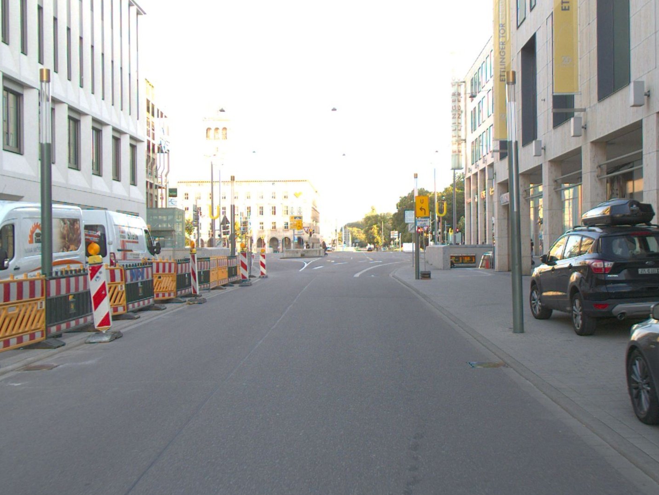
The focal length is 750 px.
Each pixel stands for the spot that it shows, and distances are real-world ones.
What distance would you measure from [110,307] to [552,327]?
8721mm

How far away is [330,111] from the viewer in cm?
4899

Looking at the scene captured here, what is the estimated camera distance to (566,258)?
43.2 feet

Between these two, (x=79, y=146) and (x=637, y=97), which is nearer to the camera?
(x=637, y=97)

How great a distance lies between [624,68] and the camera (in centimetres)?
2142

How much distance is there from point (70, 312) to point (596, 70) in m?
16.4

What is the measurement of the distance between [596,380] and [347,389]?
9.22 feet

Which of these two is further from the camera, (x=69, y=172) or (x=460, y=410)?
(x=69, y=172)

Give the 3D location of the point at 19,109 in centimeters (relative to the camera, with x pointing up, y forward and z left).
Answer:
(430, 2487, 1020)

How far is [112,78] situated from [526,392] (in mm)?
29061

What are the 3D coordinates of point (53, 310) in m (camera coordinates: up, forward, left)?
(-0.95, 12.04, 4.39)

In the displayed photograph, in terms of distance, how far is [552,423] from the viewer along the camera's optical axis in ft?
22.2

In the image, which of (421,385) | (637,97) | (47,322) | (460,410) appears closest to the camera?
(460,410)

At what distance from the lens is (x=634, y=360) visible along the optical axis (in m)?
6.73

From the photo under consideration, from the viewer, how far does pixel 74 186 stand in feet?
94.3

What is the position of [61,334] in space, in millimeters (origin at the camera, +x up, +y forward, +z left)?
(-1354, 12347, 4370)

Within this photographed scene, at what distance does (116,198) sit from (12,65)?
10517 mm

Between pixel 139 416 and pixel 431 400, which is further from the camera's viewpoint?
pixel 431 400

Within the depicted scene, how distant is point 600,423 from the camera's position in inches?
259

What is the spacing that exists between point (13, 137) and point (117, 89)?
10.2m

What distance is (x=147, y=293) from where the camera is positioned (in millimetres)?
17555

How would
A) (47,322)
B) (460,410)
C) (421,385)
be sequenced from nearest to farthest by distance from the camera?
(460,410) < (421,385) < (47,322)

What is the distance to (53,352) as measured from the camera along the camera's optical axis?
11587 mm
